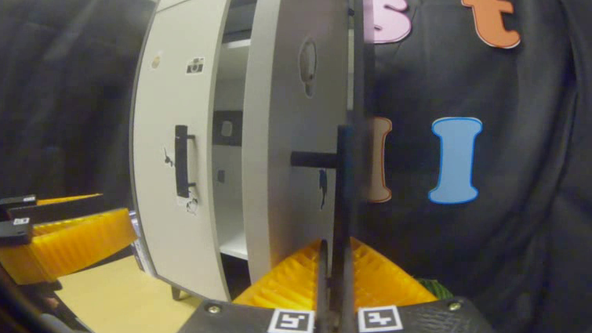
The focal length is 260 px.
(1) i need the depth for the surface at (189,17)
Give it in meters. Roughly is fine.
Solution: Around 0.38 m.
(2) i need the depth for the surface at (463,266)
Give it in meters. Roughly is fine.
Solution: Around 0.66 m.
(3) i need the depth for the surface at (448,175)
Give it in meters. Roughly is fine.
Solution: Around 0.65 m.
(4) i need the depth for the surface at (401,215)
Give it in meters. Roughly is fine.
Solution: Around 0.73 m.
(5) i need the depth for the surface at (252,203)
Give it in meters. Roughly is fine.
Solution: Around 0.11 m.
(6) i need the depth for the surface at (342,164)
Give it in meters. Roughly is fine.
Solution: Around 0.13 m.
